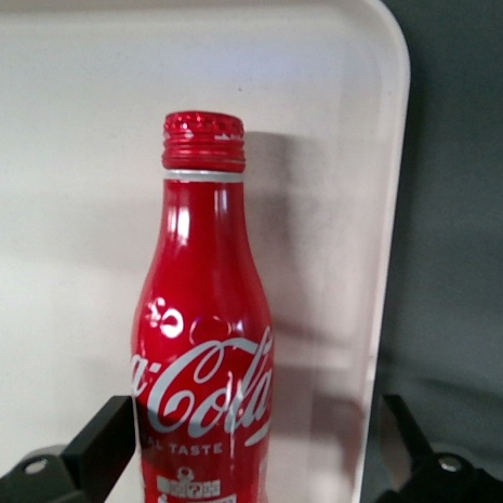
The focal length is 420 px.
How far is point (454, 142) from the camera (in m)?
0.160
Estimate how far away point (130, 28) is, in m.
0.183
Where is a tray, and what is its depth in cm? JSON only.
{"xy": [36, 161], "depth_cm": 20.5}
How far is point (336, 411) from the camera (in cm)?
18.5
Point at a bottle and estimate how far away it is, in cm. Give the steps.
Pixel: (204, 357)
Endpoints: (135, 315), (270, 315)
Size in pixels = 270 - 135 = 135 px
True size ≈ 4.6 cm
Depth = focal length * true size / size in pixels = 420 * 4.6 / 135 = 14.3 cm
